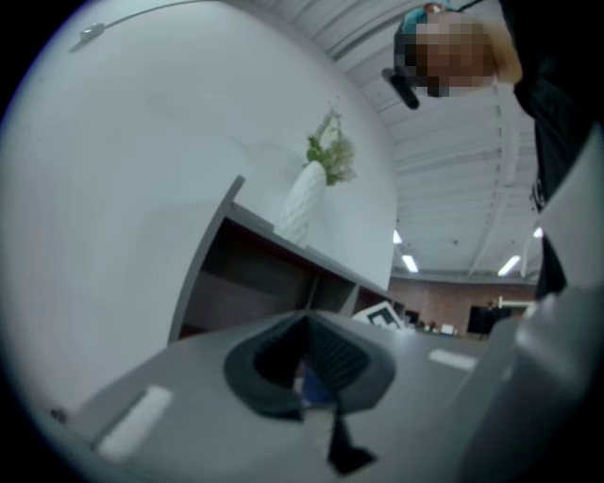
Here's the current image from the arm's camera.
Prompt: Say the depth of pixel 267,145. [cm]
Response: 33.1

Prompt: Would you say pixel 370,321 or pixel 198,188 is farther from the camera?
Response: pixel 198,188

Prompt: Of pixel 253,319 and pixel 205,175, which has the smaller depth?
Response: pixel 205,175

Prompt: What distance separates the vase near 302,204 from the camera, in cm?
Response: 24.0

